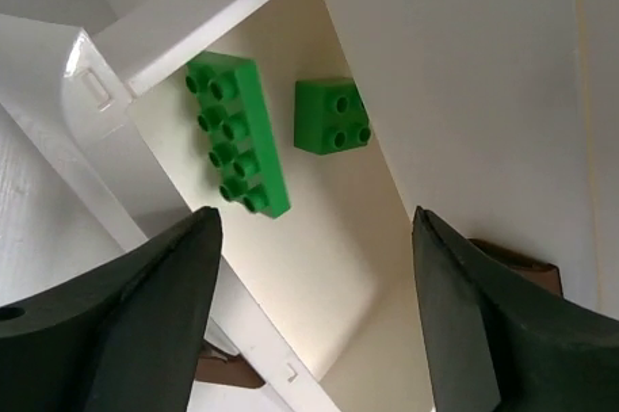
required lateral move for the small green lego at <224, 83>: Left
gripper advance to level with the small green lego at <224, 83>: 0.06 m
